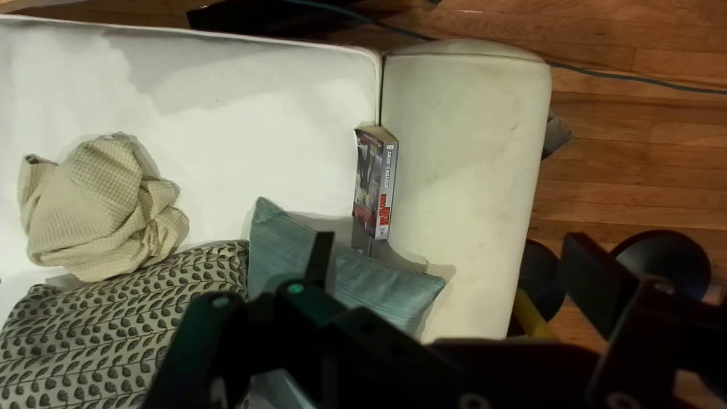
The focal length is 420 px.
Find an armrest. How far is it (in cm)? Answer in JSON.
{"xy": [466, 170], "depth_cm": 58.5}
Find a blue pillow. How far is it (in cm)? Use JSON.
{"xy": [369, 278], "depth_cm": 62.5}
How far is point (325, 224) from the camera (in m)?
0.80
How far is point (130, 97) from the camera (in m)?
0.71
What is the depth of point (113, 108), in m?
0.72
